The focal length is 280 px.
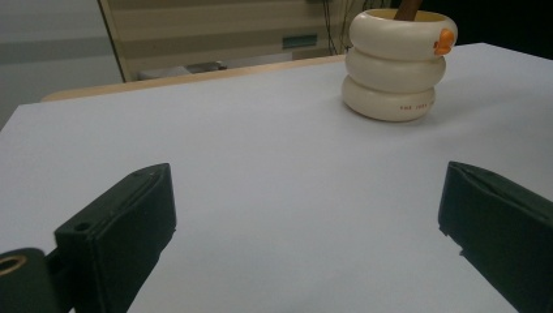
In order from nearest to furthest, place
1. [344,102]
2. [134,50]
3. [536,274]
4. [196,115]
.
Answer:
[536,274] < [196,115] < [344,102] < [134,50]

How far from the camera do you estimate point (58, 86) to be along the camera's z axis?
1.155 metres

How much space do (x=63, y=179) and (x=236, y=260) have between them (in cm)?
15.9

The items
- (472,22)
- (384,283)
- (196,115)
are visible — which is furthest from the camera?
(472,22)

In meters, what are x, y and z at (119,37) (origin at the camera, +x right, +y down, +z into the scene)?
(-0.663, -0.504, 1.187)

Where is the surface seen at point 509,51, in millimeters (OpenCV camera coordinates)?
(458, -205, 549)

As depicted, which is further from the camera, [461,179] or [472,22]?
[472,22]

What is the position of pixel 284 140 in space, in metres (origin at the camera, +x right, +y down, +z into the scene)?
(0.009, -0.015, 0.270)

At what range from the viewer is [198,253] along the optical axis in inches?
6.54

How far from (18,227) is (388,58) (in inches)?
12.49

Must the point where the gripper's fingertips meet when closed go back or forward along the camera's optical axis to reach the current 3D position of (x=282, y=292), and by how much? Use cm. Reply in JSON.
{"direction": "forward", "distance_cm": 3.5}

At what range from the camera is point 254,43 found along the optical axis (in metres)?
1.456

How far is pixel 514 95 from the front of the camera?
36.7cm

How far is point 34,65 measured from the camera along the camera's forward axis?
1.085 metres

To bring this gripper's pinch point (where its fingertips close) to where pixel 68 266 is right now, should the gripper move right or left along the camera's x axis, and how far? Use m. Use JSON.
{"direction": "left", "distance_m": 0.051}

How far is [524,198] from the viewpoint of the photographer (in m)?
0.065

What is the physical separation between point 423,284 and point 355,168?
0.104 meters

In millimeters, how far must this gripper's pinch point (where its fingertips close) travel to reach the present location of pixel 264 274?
75

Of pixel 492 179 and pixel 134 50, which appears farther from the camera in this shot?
pixel 134 50

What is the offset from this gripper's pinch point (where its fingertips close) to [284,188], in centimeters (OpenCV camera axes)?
(-0.4, 1.8, 10.2)

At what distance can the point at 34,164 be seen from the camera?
0.761 feet

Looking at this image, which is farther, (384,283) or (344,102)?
(344,102)

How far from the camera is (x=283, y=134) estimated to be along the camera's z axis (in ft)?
0.915

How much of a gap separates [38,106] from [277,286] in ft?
1.143

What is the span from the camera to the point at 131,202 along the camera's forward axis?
66 millimetres

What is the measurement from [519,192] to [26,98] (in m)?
1.518
